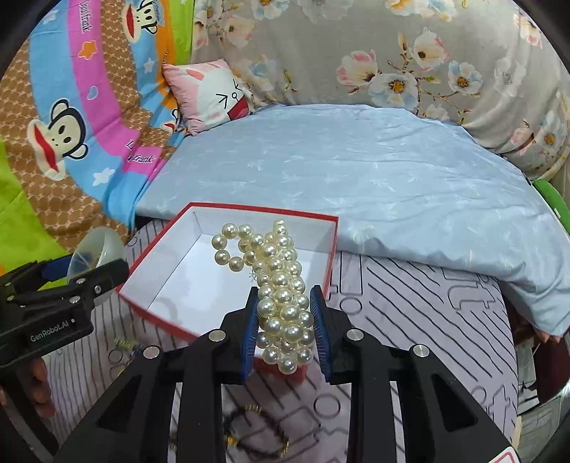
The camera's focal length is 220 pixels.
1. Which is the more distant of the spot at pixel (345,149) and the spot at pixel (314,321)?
the spot at pixel (345,149)
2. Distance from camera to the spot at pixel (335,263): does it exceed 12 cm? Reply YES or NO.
YES
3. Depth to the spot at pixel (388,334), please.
~21 cm
